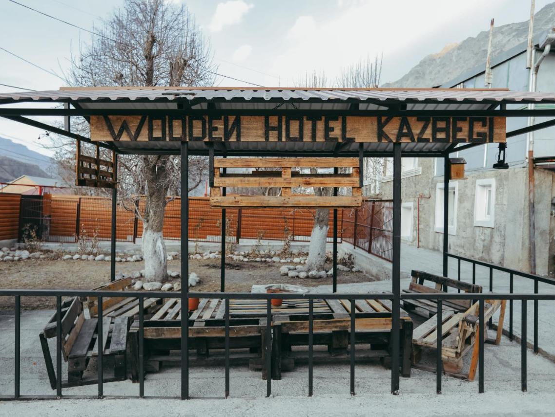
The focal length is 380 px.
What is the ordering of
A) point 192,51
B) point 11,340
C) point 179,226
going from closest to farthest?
point 11,340 → point 192,51 → point 179,226

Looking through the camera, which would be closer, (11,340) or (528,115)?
(528,115)

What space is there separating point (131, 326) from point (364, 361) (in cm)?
257

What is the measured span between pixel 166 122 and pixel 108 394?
101 inches

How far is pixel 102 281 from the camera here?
32.0ft

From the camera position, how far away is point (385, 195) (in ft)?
60.8

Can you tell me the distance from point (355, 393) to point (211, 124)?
2824 millimetres

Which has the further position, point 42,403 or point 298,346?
point 298,346

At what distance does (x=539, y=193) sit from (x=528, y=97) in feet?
24.6

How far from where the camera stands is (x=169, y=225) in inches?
610

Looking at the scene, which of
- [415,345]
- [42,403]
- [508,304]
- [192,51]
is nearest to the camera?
[42,403]

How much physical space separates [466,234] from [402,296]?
8.98 meters

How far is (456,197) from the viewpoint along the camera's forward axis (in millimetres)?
12575

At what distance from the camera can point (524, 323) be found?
344 centimetres

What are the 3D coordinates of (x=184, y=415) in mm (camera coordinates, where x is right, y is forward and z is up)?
(-764, 3079, -1691)

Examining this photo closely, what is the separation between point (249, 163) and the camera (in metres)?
3.67

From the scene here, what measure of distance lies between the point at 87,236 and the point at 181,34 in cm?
947

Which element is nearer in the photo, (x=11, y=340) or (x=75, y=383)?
(x=75, y=383)

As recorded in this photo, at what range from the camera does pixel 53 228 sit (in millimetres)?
15440

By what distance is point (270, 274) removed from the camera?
10.9 meters

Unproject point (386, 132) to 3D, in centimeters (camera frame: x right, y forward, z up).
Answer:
(104, 360, 72)

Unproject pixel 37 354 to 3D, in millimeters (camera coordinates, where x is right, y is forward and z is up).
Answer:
(-2885, 4492, -1753)

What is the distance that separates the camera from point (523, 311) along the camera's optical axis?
3.38 metres
